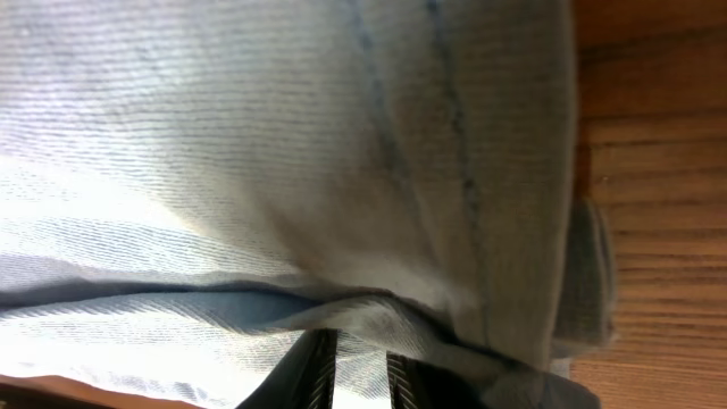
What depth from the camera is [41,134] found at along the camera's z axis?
0.067 m

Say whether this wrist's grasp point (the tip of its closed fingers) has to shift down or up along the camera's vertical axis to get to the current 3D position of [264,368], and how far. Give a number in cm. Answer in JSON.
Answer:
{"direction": "down", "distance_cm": 1.8}

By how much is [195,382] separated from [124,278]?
6.4 centimetres

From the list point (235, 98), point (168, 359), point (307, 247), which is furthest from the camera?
point (168, 359)

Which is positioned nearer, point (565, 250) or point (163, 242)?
point (565, 250)

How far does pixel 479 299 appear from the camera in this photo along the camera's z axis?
0.235ft

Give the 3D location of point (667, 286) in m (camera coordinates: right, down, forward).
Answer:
(0.056, 0.015, 0.066)

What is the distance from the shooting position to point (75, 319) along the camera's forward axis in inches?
4.68

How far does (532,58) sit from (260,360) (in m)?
0.109

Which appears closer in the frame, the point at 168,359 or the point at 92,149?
the point at 92,149

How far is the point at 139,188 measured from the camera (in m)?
0.070

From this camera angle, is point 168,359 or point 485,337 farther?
point 168,359

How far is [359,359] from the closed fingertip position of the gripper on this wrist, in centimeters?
1.0

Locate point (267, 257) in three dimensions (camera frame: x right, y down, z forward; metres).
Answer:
(-0.020, 0.012, 0.080)

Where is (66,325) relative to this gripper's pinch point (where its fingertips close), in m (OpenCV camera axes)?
(-0.099, 0.006, 0.028)

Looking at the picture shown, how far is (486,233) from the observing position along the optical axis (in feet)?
0.200

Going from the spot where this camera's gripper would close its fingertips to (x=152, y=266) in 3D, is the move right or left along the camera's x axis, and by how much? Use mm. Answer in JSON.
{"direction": "left", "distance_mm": 53}

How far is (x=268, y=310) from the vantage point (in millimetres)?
91

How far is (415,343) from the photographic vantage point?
7.6cm

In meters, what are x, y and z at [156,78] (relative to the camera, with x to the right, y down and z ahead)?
(-0.030, -0.018, 0.054)

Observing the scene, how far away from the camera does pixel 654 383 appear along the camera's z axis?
0.093 meters

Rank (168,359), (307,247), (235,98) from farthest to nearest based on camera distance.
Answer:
(168,359) → (307,247) → (235,98)

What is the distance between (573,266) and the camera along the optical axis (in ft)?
0.210

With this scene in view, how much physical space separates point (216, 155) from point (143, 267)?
0.173 ft

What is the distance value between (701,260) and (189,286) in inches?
4.27

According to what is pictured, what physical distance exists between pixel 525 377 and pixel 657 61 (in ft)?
0.227
